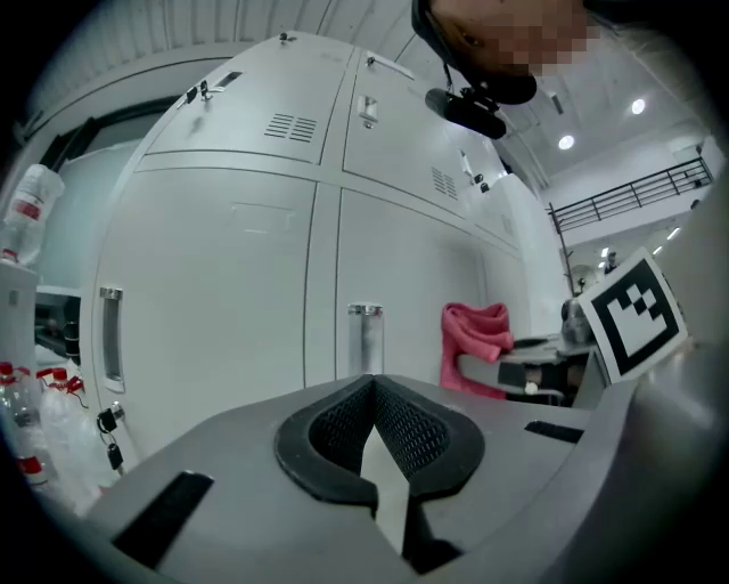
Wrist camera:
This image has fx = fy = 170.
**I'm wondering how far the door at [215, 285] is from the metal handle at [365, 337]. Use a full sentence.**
Going straight from the metal handle at [365, 337] to the door at [215, 285] covers 6.2 inches.

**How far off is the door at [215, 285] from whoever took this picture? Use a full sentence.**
The camera is separated from the door at [215, 285] by 5.0 inches.

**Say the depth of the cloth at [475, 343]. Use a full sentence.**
Seen from the camera, the cloth at [475, 343] lies at a depth of 5.1 inches.

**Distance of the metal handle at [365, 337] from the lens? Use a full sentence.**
The distance between the camera and the metal handle at [365, 337] comes out to 7.2 inches.

